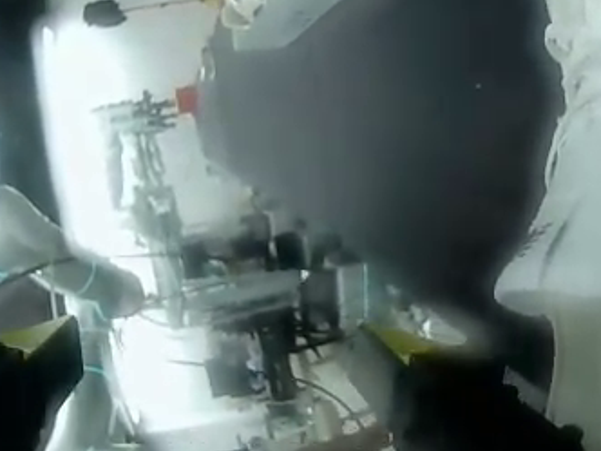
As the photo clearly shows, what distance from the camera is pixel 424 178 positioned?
0.386 meters

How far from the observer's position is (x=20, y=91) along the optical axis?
3799 mm

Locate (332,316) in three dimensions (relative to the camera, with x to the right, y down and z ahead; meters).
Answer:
(0.189, 0.509, 2.118)

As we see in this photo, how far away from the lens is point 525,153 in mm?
246

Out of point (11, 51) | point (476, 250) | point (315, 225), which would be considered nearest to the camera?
point (476, 250)

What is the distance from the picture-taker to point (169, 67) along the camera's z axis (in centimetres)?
428.5

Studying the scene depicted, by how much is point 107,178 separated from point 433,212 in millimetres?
1494

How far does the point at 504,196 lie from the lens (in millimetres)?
280

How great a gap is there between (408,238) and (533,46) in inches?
10.84

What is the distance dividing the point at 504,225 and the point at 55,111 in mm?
5190

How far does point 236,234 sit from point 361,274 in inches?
83.07

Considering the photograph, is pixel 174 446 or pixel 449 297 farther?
pixel 174 446

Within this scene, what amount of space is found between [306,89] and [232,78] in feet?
2.488

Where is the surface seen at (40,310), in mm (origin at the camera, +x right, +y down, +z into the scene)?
(-3314, 1220, 4080)

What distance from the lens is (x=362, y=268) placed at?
2.022m

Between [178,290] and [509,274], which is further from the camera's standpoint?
[178,290]

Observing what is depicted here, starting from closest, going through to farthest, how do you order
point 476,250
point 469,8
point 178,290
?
point 469,8, point 476,250, point 178,290

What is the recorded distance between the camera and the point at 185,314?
205.2 centimetres

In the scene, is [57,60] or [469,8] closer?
[469,8]

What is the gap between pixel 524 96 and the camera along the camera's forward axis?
0.232 metres

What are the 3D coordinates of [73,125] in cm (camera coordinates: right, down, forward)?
(-287.0, -125.3, 412.8)

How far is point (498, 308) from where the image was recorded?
30.7 centimetres

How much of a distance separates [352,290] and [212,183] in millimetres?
2847
